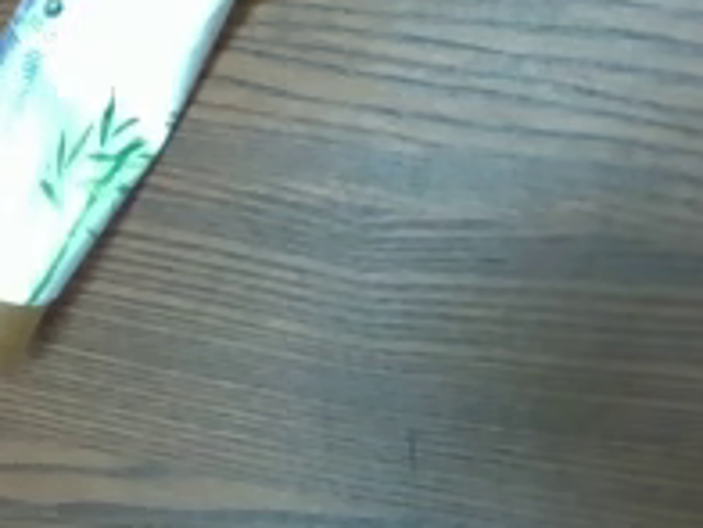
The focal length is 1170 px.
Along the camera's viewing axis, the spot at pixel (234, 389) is 37.0cm out.
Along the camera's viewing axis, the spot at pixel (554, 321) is 35.2cm out.
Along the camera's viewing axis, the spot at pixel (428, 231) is 35.5cm out.
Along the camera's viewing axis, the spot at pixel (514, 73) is 34.6cm out.
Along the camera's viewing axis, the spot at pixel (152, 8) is 32.2cm out.
